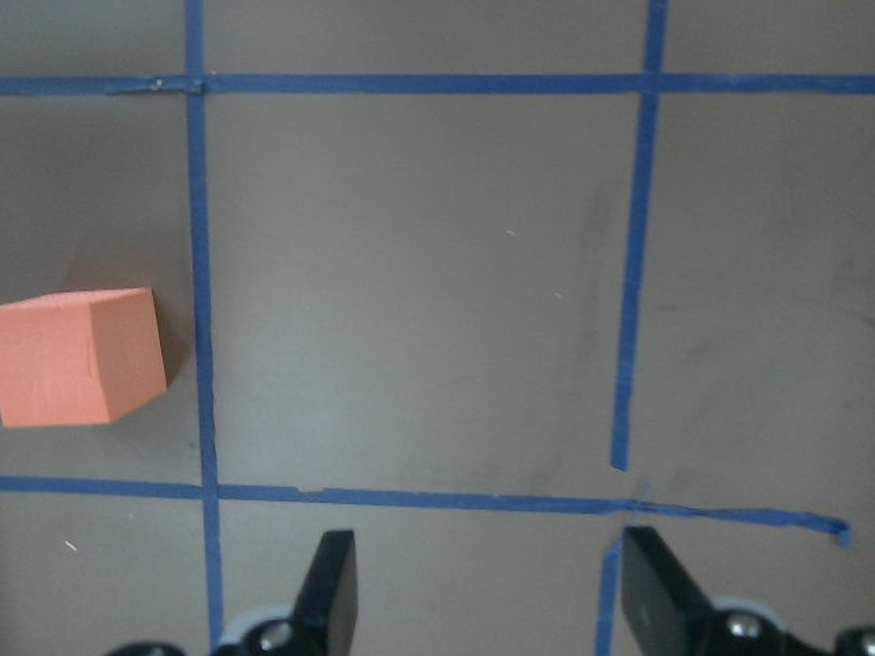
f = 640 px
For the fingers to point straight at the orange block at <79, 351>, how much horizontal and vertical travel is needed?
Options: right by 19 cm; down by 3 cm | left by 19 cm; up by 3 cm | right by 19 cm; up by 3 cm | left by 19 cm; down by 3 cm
left by 19 cm; up by 3 cm
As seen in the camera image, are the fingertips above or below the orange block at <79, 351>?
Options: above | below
below
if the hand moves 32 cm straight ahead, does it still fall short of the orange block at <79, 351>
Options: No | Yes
No
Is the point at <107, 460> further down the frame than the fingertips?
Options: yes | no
no
